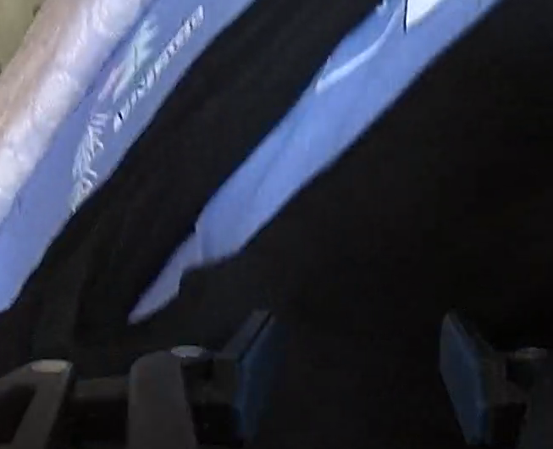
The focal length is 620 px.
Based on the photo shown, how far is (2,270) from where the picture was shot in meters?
0.872

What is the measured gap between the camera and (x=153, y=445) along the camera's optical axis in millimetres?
72

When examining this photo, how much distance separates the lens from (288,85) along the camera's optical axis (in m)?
0.319

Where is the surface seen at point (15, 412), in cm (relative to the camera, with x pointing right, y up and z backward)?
(-3.8, -2.7, -8.2)

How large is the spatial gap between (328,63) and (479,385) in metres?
0.243

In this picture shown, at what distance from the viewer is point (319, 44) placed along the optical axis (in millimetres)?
312

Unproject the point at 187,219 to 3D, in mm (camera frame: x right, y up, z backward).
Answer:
(-49, 2, -348)

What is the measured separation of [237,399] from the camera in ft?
0.308

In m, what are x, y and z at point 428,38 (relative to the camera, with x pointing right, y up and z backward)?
(0.061, 0.076, -0.245)

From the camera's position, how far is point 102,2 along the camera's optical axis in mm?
907

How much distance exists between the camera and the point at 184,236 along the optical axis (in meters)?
0.349

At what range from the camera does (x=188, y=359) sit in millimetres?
97

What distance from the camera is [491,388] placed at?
0.088m
